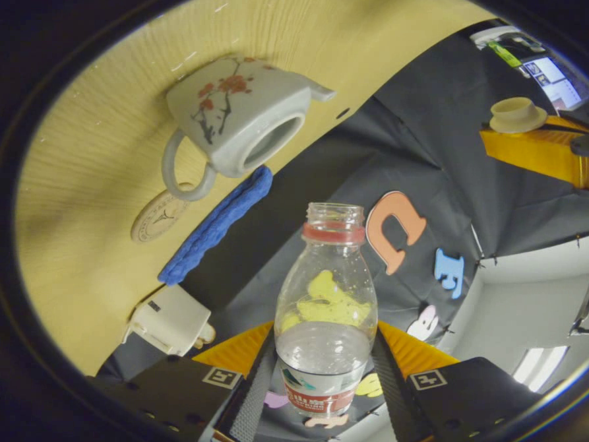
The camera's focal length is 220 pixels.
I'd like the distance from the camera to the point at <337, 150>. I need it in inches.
32.6 inches
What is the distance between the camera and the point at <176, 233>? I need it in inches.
12.4 inches
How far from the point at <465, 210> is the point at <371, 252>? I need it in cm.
85.6 centimeters
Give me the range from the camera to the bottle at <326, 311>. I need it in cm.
9.9 centimeters
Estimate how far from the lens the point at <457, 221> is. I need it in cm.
108.5 centimeters
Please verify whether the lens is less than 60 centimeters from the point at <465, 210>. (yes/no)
no
